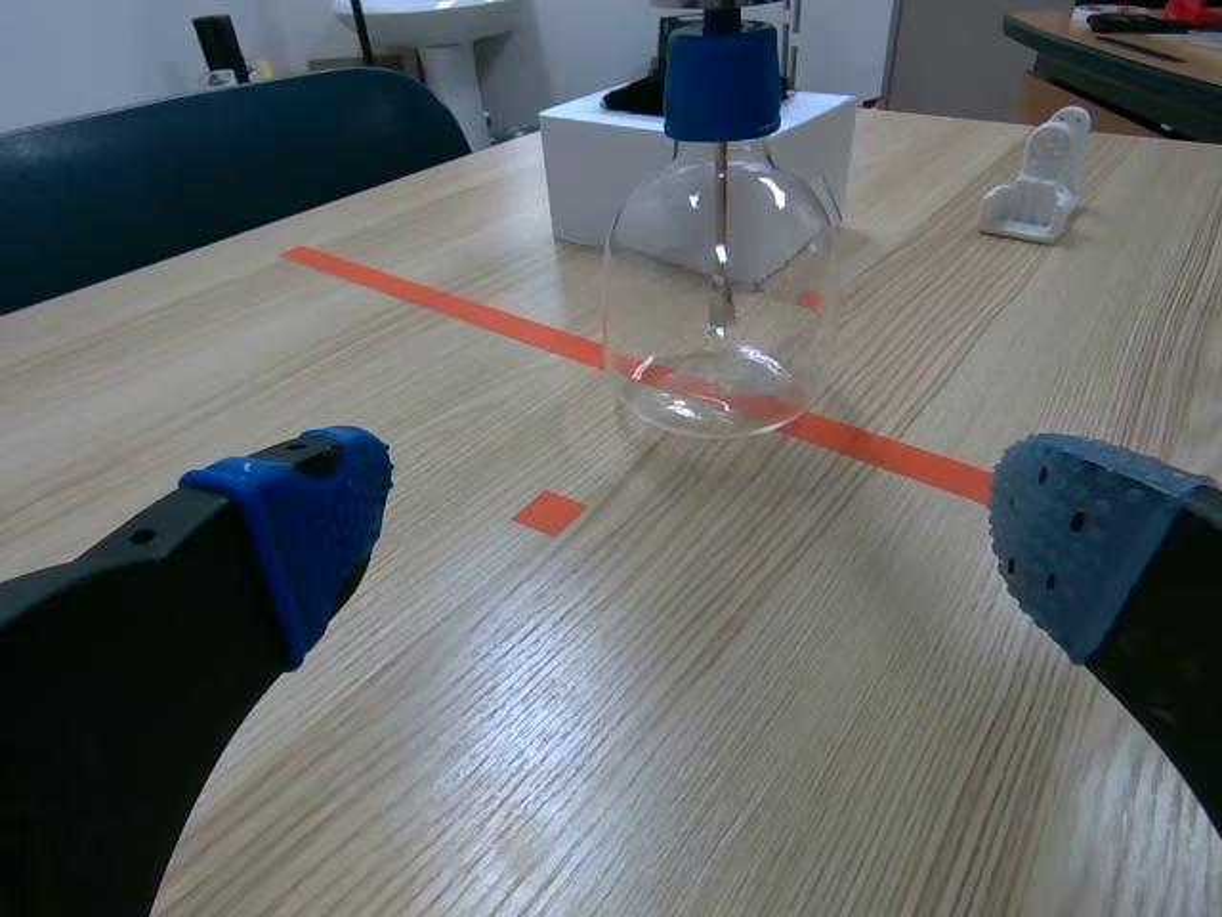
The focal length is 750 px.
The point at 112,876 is 11cm above the work surface.
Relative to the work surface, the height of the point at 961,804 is 0cm.
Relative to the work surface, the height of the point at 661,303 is 6cm.
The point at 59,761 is 12cm above the work surface.
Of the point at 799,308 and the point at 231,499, the point at 799,308 is lower.
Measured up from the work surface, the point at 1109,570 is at 11cm.
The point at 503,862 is 0cm above the work surface.
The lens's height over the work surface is 18cm.
